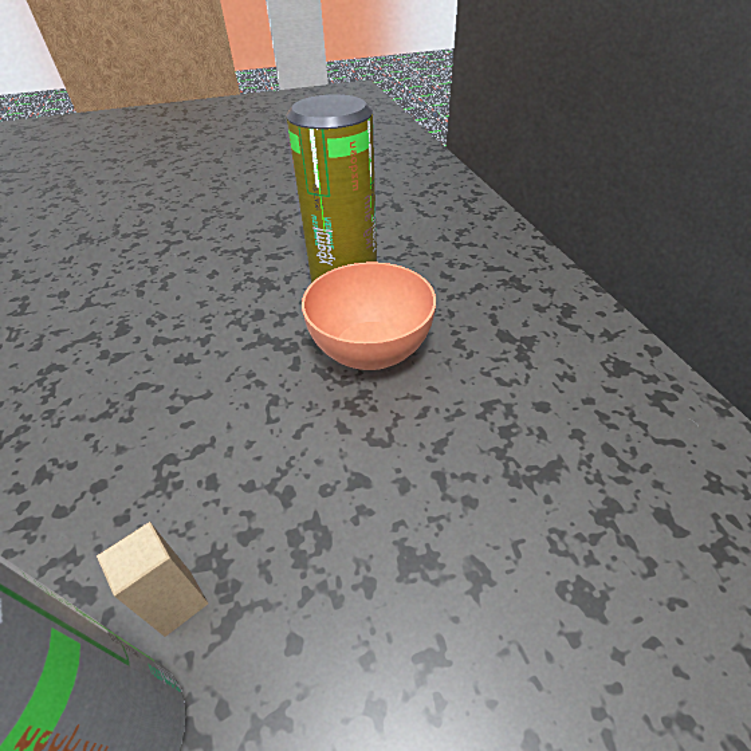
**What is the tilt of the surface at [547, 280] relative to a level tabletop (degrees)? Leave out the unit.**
0

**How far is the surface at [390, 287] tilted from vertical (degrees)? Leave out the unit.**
18

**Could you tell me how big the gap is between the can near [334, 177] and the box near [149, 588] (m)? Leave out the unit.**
0.210

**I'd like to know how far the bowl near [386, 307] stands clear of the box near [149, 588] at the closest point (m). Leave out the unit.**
0.133

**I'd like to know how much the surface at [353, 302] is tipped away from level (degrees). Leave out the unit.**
58

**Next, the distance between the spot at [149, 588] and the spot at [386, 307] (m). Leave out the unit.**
0.227

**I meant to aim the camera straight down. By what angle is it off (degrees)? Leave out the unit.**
44

